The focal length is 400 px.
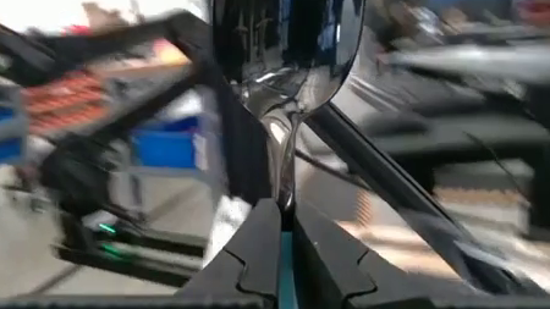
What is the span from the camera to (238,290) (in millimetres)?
60

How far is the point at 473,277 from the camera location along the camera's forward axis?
25.7cm

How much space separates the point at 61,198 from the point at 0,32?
18.3 centimetres

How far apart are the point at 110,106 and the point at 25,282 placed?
1.735 metres

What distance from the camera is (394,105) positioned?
2.437 feet

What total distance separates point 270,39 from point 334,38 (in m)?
0.016

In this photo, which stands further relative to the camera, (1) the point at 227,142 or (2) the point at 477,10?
(2) the point at 477,10

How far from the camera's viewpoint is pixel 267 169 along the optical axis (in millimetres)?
322

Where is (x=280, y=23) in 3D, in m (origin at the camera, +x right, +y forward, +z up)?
(0.001, 0.100, 0.033)

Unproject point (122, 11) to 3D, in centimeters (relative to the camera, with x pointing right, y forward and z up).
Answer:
(-137.9, 346.4, 129.5)

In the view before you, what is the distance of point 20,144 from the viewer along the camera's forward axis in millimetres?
2397

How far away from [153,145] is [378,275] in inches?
83.37

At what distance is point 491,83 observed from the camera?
27.83 inches

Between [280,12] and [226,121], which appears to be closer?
[280,12]

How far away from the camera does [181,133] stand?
6.572 feet

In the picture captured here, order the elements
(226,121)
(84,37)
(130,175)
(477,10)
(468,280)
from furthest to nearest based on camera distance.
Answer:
1. (130,175)
2. (477,10)
3. (84,37)
4. (226,121)
5. (468,280)

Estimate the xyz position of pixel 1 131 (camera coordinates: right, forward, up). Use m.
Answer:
(-1.682, 2.297, 0.143)

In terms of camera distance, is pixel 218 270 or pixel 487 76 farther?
pixel 487 76

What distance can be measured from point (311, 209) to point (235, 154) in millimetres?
225

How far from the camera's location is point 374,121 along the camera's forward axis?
63.5 cm

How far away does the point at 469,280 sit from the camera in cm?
26.0

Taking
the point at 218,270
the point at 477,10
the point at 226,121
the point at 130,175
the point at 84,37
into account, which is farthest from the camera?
the point at 130,175

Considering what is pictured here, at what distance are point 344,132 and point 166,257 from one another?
256 millimetres
